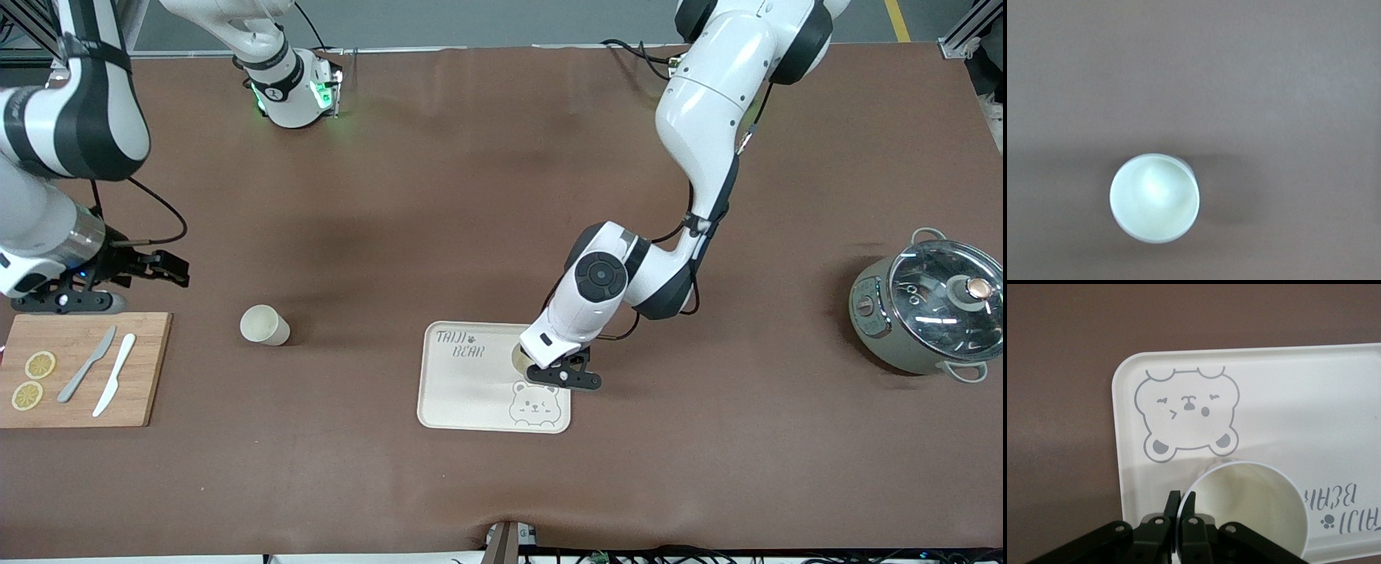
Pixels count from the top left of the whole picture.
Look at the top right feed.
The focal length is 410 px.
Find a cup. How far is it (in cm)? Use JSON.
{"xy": [1155, 197], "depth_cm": 38.0}
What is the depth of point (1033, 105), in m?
0.41
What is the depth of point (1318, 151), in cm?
42.9
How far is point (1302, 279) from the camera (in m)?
0.45
